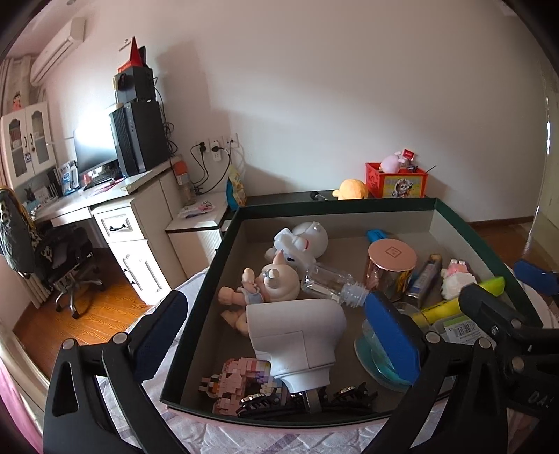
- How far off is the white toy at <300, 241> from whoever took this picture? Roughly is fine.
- 0.20 meters
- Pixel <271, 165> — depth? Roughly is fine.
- 1.18 meters
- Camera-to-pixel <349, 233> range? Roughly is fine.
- 0.27 meters
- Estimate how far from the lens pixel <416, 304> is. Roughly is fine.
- 0.15 meters
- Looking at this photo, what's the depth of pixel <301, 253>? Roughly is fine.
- 0.20 meters
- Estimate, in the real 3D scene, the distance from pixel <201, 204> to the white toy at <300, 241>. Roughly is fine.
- 1.02 meters
